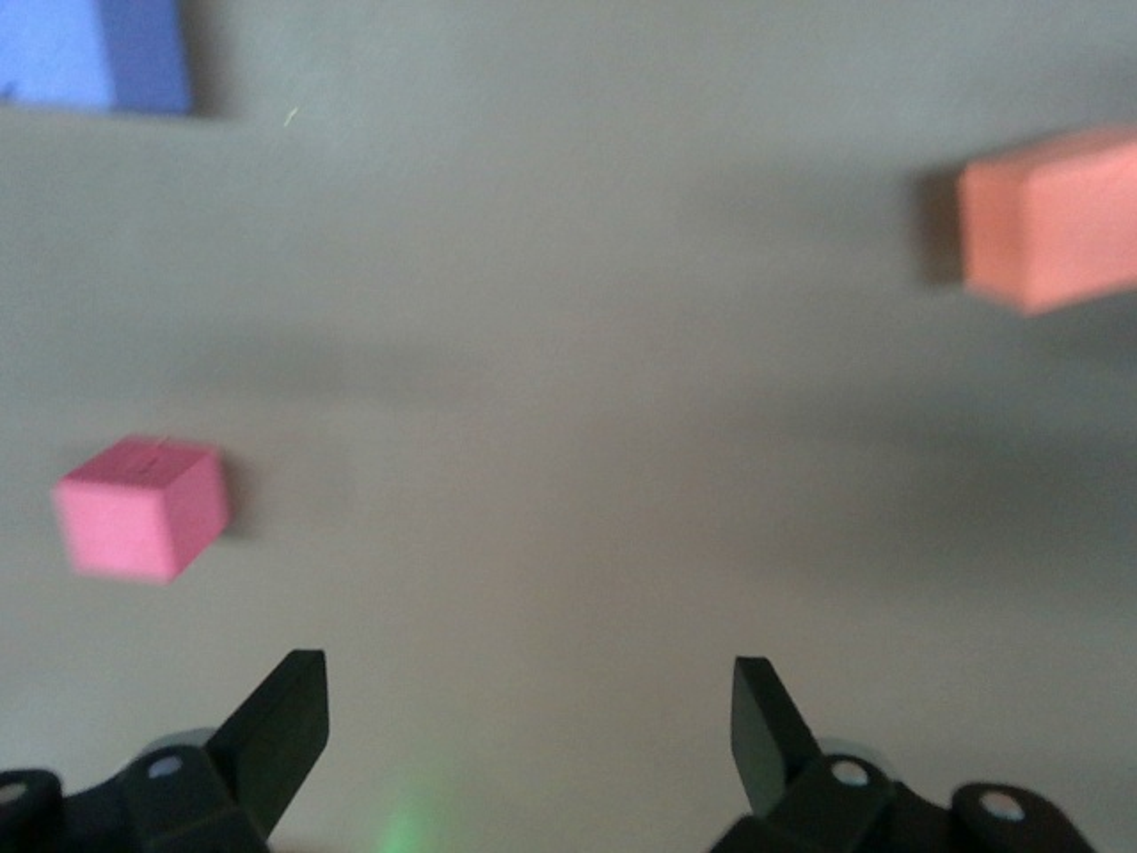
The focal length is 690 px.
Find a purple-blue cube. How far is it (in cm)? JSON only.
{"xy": [73, 54], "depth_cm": 28.9}
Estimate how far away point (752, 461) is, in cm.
40.8
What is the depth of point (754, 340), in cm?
37.8
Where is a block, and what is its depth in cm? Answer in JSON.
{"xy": [139, 507], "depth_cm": 38.2}
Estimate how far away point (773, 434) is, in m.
0.40
